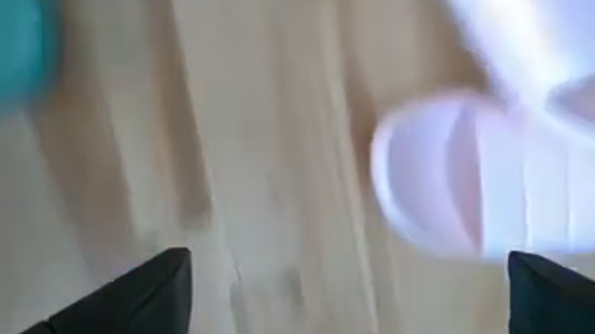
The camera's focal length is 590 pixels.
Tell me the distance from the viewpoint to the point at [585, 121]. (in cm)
Approx. 29.8 centimetres

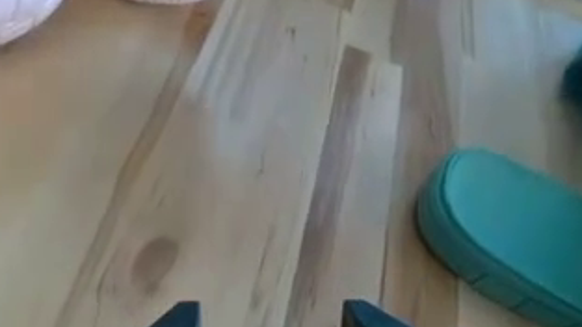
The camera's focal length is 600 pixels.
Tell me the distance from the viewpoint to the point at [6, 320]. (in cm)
Approx. 22.4 centimetres

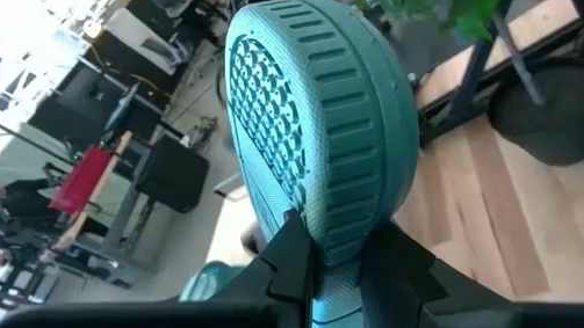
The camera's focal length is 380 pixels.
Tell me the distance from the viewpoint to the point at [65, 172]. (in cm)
Approx. 384.8 centimetres

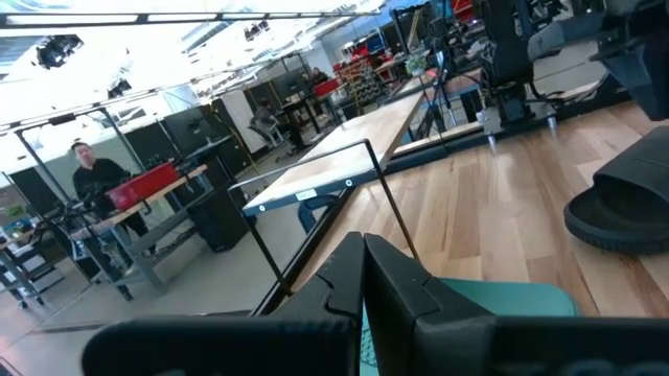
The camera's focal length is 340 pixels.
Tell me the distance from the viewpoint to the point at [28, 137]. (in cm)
Approx. 335.2 centimetres

